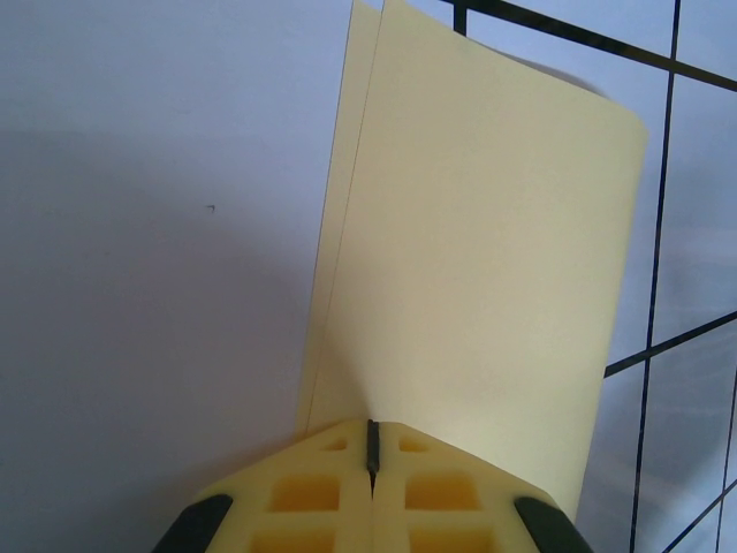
The estimated distance from the spot at (317, 485) to the folded paper at (484, 265) is 6.3 cm.
Of the two, the folded paper at (484, 265) and the spot at (17, 361), the farther is the folded paper at (484, 265).
The distance separating the spot at (624, 448) and the spot at (365, 91) is roughly 15.9 cm.
